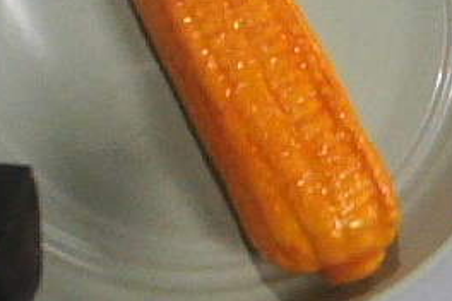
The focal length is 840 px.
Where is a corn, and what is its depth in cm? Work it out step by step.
Location: (264, 98)
Edge pixels: (174, 84), (305, 19)
Size in pixels = sqrt((305 - 174)**2 + (84 - 19)**2) = 146 px
Physical size ~ 3.9 cm
Depth = focal length * physical size / size in pixels = 840 * 3.9 / 146 = 22.4 cm
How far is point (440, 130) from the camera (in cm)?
25.1
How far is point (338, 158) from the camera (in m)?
0.21
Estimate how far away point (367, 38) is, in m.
0.26
